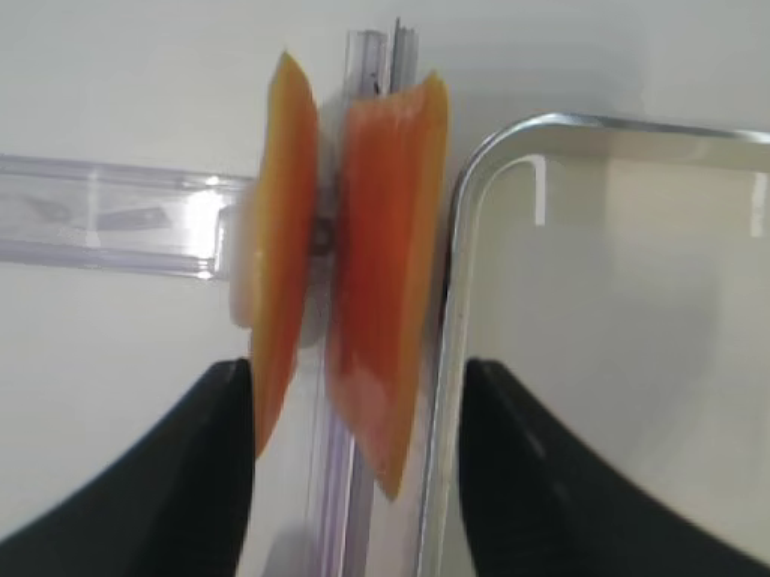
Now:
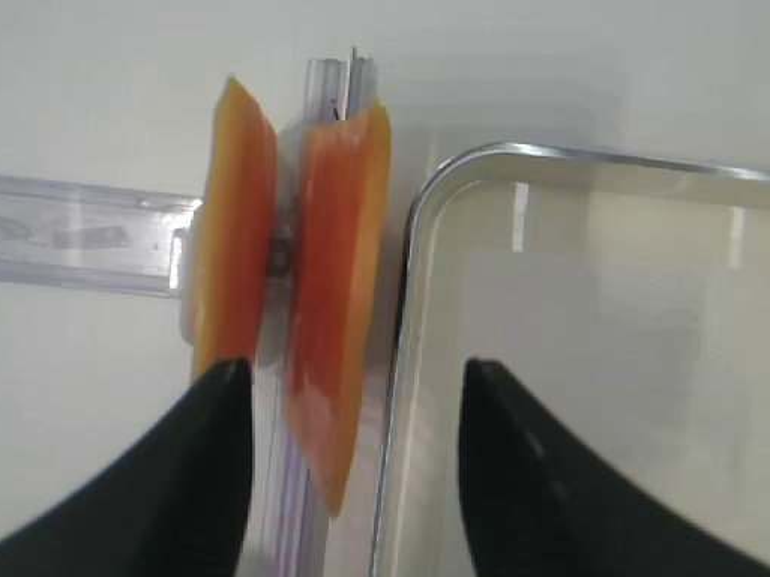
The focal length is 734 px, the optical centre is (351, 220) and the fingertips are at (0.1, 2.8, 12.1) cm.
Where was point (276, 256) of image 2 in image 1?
[319, 234]
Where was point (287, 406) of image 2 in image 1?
[331, 386]
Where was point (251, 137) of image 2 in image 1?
[302, 114]
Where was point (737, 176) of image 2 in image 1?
[757, 140]
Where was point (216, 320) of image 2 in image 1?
[272, 302]
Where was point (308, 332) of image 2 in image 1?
[356, 312]
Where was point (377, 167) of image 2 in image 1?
[434, 142]
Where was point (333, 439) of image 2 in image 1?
[389, 421]
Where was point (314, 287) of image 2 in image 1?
[362, 266]
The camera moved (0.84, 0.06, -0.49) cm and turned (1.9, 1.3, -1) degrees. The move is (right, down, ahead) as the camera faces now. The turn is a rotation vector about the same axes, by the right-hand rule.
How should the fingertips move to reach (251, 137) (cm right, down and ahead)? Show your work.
Same point in image 1: (302, 114)
Lens distortion: small
With the camera's turn undone = (302, 114) rotated by (-1.9, -1.3, 1) degrees = (287, 138)
Shift in x = 287 - 251 = 36 px
Pixels from centre = 287 - 351 = -64 px
Depth = (focal length * move right - pixels from centre * move ahead) / shift = (734 * 0.84 - (-64) * (-0.49)) / 36 = (616.56 - 31.36) / 36 = 585.2 / 36 = 16.3 cm
Right of the camera = (x - centre x) * depth / focal length = (251 - 351) * 16.3 / 734 = -2.2 cm
Down from the camera = (y - centre y) * depth / focal length = (137 - 220) * 16.3 / 734 = -1.8 cm
Offset = (right, down, depth) - fingertips = (-2.2, -1.8, 16.3) - (0.1, 2.8, 12.1) = (-2.3, -4.6, 4.2) cm
Would closing now pinch that exact spot? no
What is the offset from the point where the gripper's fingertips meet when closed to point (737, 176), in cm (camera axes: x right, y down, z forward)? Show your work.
Same point in image 1: (757, 140)
Lens distortion: small
With the camera's turn undone = (757, 140) rotated by (-1.9, -1.3, 1) degrees = (735, 172)
Shift in y = 172 - 176 = -4 px, too small to triangulate
Depth: about 22.6 cm
Right of the camera = (x - centre x) * depth / focal length = (737 - 351) * 22.6 / 734 = 11.9 cm
Down from the camera = (y - centre y) * depth / focal length = (176 - 220) * 22.6 / 734 = -1.4 cm
Offset = (right, down, depth) - fingertips = (11.9, -1.4, 22.6) - (0.1, 2.8, 12.1) = (11.8, -4.2, 10.5) cm
Would closing now pinch that exact spot? no
